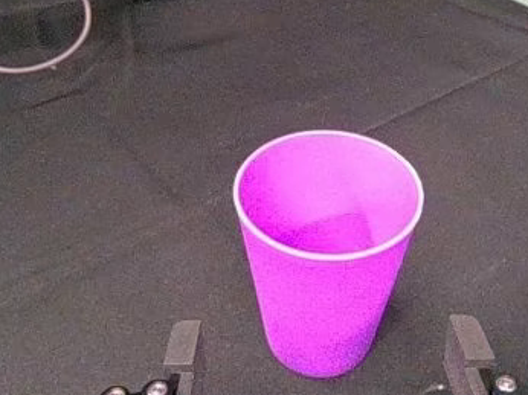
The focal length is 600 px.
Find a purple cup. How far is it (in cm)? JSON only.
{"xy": [327, 199], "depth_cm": 24.3}
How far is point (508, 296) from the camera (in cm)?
26.8
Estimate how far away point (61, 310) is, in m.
0.26
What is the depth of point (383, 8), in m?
0.50
